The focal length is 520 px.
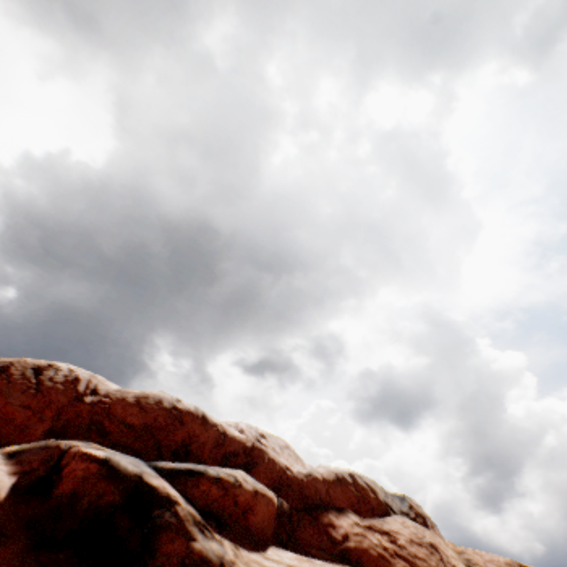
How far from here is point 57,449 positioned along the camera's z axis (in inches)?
877

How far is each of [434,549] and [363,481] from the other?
20.1 feet

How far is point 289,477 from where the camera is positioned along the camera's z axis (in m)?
29.6

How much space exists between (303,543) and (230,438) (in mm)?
7059

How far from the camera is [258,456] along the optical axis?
29.3 metres

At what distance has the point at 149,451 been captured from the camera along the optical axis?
88.7 feet

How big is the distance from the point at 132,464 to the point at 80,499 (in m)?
2.44

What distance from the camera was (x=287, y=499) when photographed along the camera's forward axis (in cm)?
2888

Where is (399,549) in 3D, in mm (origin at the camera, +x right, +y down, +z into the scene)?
(6823, 15770, 28142)

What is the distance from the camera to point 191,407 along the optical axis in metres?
29.1

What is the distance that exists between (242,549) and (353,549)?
826cm

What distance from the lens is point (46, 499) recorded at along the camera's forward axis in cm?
2047

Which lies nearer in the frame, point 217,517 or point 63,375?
point 217,517

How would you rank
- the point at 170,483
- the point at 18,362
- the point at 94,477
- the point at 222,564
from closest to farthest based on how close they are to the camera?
the point at 222,564 → the point at 94,477 → the point at 170,483 → the point at 18,362

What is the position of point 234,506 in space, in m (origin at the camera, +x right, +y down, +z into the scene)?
(-2.34, 11.02, 24.35)

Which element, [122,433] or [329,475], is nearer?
[122,433]

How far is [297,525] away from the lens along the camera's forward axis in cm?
2755

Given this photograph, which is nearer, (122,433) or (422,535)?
(122,433)

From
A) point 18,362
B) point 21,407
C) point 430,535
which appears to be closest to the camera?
point 21,407

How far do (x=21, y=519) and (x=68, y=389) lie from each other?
999 cm

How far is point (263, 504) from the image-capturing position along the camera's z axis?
83.3 feet

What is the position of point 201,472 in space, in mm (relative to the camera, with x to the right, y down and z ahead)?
(-3838, 9238, 24319)

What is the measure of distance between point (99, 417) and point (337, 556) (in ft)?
48.3
